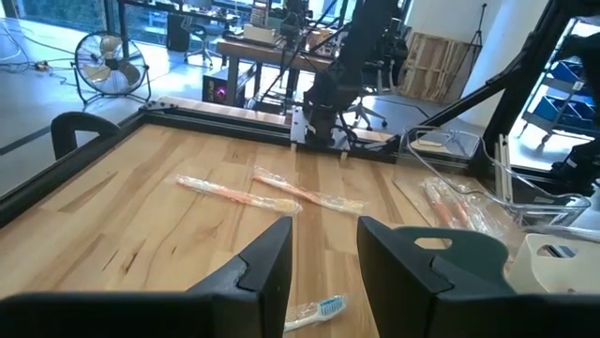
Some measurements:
1. Tell the distance of the fingers tips to the blue toothbrush at pixel (315,310). I need it in cm.
Approx. 22.9 centimetres.
